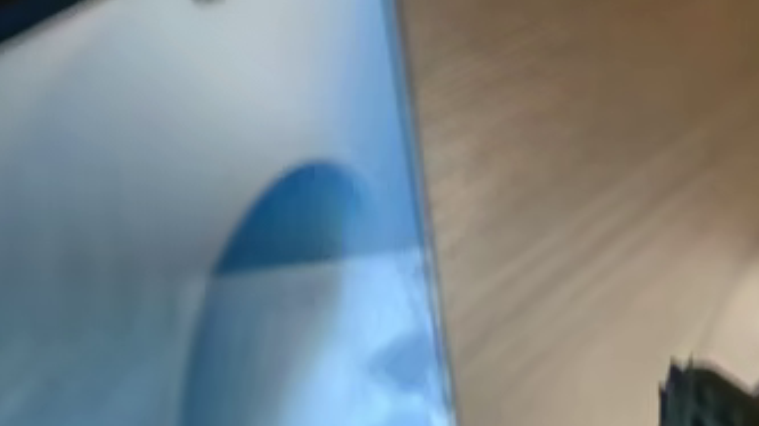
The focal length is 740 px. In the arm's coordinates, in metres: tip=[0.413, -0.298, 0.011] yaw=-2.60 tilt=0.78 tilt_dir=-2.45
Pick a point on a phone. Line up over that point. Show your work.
Phone: at (96, 217)
Where the gripper would land: (305, 320)
Gap right in the image ≈ -0.028 m
Gap up in the image ≈ 0.027 m
Image right, in the arm's axes = (cos(yaw), sin(yaw)) = (cos(-2.60), sin(-2.60)) = (-0.857, -0.516)
Image up, in the arm's axes = (-sin(yaw), cos(yaw)) = (0.516, -0.857)
Move = gap right · image right + gap up · image up = -0.028 · (-0.857, -0.516) + 0.027 · (0.516, -0.857) = (0.038, -0.009) m
New position = tip + move = (0.413, -0.298) + (0.038, -0.009) = (0.451, -0.307) m
Length of the move = √(0.038² + (-0.009)²) = 0.039 m
Already lined up (within 0.02 m)? 0.039 ≥ 0.02, so no
